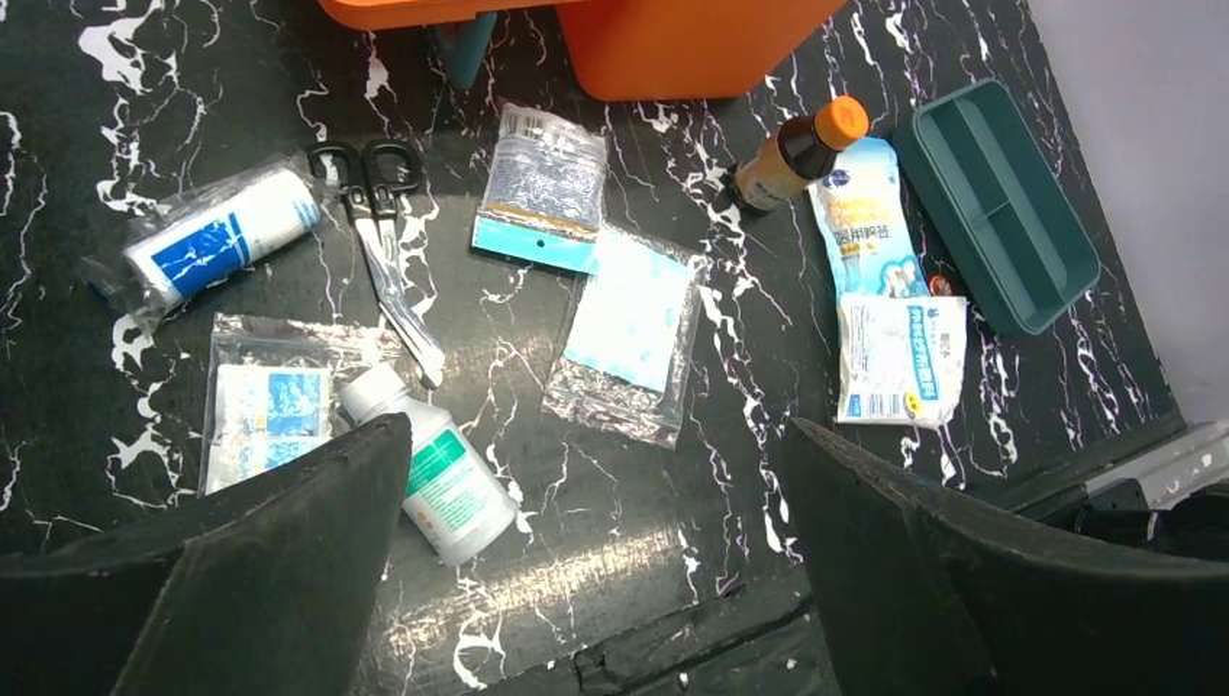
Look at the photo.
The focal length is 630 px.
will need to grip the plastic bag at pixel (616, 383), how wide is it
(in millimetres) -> About 85mm
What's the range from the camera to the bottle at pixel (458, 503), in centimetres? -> About 29cm
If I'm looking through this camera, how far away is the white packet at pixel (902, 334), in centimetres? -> About 45cm
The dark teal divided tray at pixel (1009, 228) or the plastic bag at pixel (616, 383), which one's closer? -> The plastic bag
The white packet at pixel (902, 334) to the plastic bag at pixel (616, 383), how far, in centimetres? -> About 22cm
